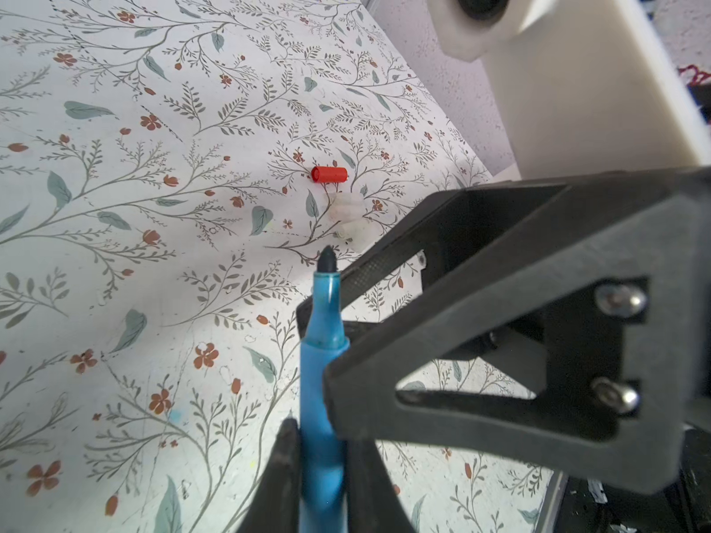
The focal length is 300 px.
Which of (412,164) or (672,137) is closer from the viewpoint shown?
(672,137)

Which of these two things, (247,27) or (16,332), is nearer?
(16,332)

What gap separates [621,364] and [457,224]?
0.064 meters

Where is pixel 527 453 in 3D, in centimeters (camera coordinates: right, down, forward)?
(4.0, 4.1, 7.5)

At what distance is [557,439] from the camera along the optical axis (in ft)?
0.243

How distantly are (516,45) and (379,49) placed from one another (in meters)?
0.547

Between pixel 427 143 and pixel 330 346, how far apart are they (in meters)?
0.471

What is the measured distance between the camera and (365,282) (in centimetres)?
11.1

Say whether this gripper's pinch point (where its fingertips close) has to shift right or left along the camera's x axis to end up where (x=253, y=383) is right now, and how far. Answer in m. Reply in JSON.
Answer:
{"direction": "left", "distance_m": 0.065}

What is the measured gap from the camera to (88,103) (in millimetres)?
226

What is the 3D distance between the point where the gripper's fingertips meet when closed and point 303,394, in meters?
0.019

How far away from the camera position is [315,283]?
0.279 ft

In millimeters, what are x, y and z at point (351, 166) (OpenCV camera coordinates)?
(-8, -116, 368)

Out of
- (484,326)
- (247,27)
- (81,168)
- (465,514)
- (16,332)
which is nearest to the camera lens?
(484,326)

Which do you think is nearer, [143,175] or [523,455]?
[523,455]

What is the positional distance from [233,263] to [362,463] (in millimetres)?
202

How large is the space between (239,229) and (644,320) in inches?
9.86

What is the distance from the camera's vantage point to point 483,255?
73mm

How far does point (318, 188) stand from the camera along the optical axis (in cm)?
32.3

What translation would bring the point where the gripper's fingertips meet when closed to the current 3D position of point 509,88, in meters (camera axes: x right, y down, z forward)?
(0.059, -0.103, 0.006)

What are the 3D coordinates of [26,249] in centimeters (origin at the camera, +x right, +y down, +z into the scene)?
(-20.9, -1.0, 17.0)

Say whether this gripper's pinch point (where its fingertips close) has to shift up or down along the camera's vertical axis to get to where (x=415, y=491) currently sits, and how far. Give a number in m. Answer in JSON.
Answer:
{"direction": "down", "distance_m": 0.118}

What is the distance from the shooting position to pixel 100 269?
0.188m

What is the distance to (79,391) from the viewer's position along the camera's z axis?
0.159 metres

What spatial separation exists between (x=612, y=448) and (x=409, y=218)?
0.084 meters

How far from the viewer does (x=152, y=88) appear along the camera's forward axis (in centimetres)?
26.5

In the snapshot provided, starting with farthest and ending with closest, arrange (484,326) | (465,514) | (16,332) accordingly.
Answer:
(465,514)
(16,332)
(484,326)
